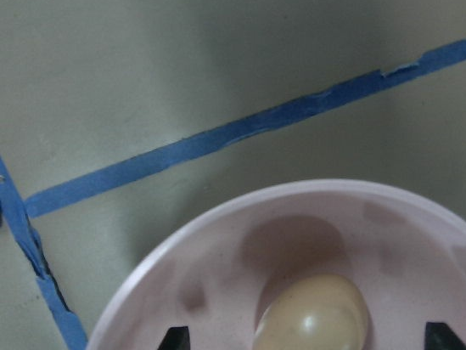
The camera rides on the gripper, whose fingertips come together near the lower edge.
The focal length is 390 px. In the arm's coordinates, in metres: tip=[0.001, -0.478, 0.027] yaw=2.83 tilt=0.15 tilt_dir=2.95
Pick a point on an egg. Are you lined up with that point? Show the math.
Egg: pixel (310, 335)
Spot straight below the gripper: (304, 336)
Gap right in the picture ≈ 0.002 m
Gap up in the picture ≈ 0.001 m
Picture right, in the arm's axes = (cos(yaw), sin(yaw)) = (cos(2.83), sin(2.83)) = (-0.952, 0.307)
Picture up, in the arm's axes = (-sin(yaw), cos(yaw)) = (-0.307, -0.952)
Move = gap right * picture right + gap up * picture up = 0.002 * (-0.952, 0.307) + 0.001 * (-0.307, -0.952) = (-0.002, 0.000) m
New position = tip + move = (0.001, -0.478) + (-0.002, 0.000) = (-0.001, -0.478) m
Length of the move = sqrt((-0.002)^2 + 0.000^2) = 0.002 m
Lined up (within 0.02 m)? 0.002 < 0.02, so yes
